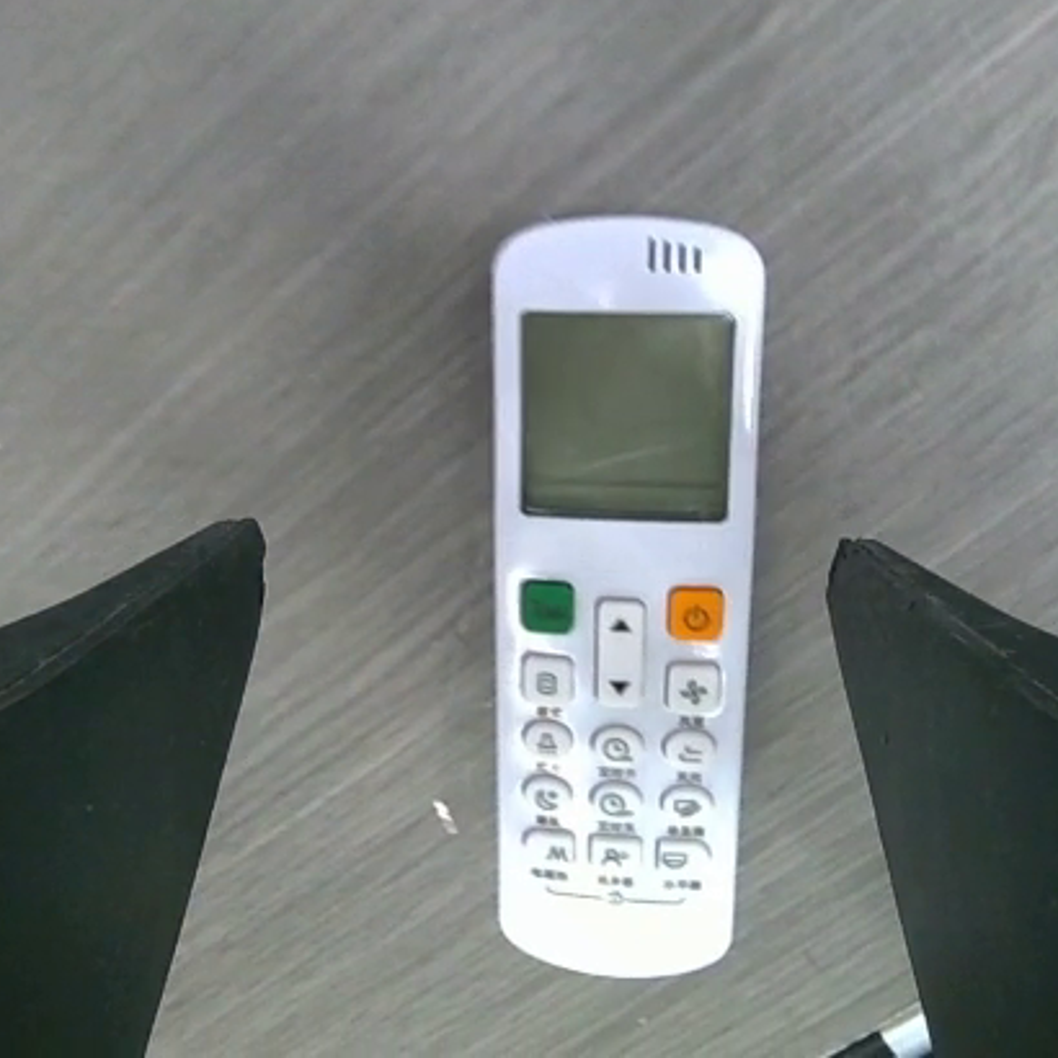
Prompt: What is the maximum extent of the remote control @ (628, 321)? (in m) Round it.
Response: 0.14

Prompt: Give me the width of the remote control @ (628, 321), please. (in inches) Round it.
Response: 2

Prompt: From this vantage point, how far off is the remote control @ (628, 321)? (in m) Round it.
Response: 0.17

